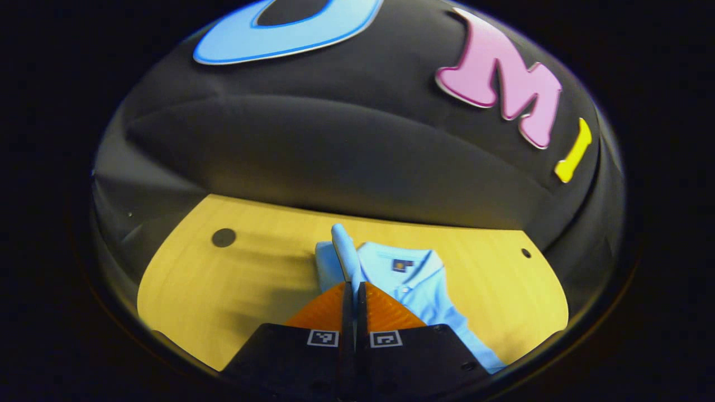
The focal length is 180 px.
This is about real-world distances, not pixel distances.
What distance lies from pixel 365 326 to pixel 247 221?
32.8 cm

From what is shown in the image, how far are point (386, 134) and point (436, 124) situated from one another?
7.9 centimetres

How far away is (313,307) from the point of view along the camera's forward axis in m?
0.092

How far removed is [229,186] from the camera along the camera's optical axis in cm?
30.9

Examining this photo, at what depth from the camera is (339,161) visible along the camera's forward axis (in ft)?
0.847

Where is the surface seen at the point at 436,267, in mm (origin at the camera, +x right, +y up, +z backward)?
(151, -133, -295)

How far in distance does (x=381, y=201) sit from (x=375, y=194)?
24 mm

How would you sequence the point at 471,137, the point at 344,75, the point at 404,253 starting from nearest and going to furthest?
the point at 344,75 → the point at 471,137 → the point at 404,253

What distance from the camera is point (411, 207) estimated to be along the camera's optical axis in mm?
348

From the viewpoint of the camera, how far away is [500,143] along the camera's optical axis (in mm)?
222

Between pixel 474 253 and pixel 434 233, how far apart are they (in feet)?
0.398

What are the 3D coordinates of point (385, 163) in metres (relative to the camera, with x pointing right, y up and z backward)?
(0.044, 0.073, -0.264)

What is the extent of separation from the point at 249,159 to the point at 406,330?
12.40 inches

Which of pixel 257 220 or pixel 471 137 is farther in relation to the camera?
pixel 257 220

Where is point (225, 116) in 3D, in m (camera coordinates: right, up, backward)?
(-0.186, 0.143, -0.171)

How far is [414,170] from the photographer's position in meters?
0.274

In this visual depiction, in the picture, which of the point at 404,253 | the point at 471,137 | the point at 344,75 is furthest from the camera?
the point at 404,253

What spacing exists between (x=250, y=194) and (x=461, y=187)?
0.421 m

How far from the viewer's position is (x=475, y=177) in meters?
0.279

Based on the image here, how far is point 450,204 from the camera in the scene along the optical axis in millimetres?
337

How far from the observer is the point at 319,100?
0.596 ft

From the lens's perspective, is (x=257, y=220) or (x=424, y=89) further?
(x=257, y=220)

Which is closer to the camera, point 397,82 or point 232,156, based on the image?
point 397,82
